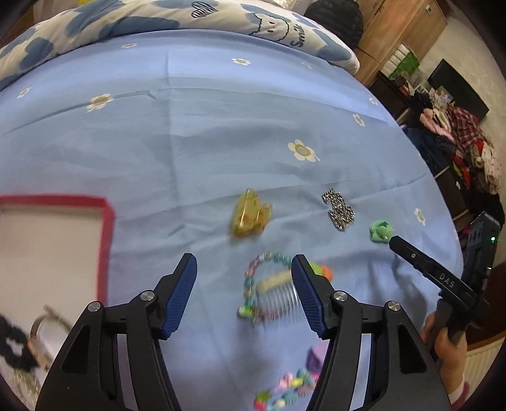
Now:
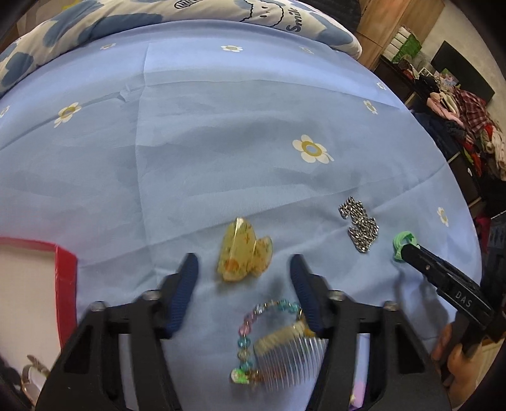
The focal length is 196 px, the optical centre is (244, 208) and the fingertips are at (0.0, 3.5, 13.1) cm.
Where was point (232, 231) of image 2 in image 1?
[243, 198]
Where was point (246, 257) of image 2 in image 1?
[254, 215]
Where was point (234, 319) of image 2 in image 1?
[242, 264]
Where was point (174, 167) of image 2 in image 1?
[200, 153]
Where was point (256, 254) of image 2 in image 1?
[260, 214]
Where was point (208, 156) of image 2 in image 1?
[226, 148]
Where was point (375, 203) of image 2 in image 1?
[353, 196]
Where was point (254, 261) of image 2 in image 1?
[258, 219]
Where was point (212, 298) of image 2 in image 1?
[225, 247]
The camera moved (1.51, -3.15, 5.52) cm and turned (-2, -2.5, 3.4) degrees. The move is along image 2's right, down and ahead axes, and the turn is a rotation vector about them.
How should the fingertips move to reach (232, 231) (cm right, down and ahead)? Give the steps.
In image 1: (243, 198)
Lens distortion: small
Corrected for the turn = (243, 198) rotated by (2, 2.5, -3.4) degrees = (251, 191)
Disparity in y = 191 − 231 = -40 px
Pixels from centre = 191 − 208 = -17 px
Depth = (focal length × move down − pixels from centre × move ahead) / disparity = (196 × (-3.15) − (-17) × 5.52) / (-40) = (-617.4 − (-93.84)) / (-40) = -523.56 / (-40) = 13.1 cm
Right of the camera = (x − centre x) × depth / focal length = (232 − 244) × 13.1 / 196 = -0.8 cm
Down from the camera = (y − centre y) × depth / focal length = (231 − 208) × 13.1 / 196 = 1.5 cm
Offset = (right, down, depth) − fingertips = (-0.8, 1.5, 13.1) − (0.0, 3.5, 13.1) = (-0.8, -2.0, 0.0) cm
Between the fingers? no
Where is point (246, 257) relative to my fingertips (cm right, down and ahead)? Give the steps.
In image 1: (254, 215)
Lens distortion: small
Corrected for the turn = (254, 215) rotated by (2, 2.5, -3.4) degrees = (263, 207)
Disparity in y = 207 − 257 = -50 px
Pixels from centre = 207 − 208 = -1 px
Depth = (focal length × move down − pixels from centre × move ahead) / disparity = (196 × (-3.15) − (-1) × 5.52) / (-50) = (-617.4 − (-5.52)) / (-50) = -611.88 / (-50) = 12.2 cm
Right of the camera = (x − centre x) × depth / focal length = (246 − 244) × 12.2 / 196 = 0.1 cm
Down from the camera = (y − centre y) × depth / focal length = (257 − 208) × 12.2 / 196 = 3.0 cm
Offset = (right, down, depth) − fingertips = (0.1, 3.0, 12.2) − (0.0, 3.5, 13.1) = (0.1, -0.5, -0.9) cm
Between the fingers? yes
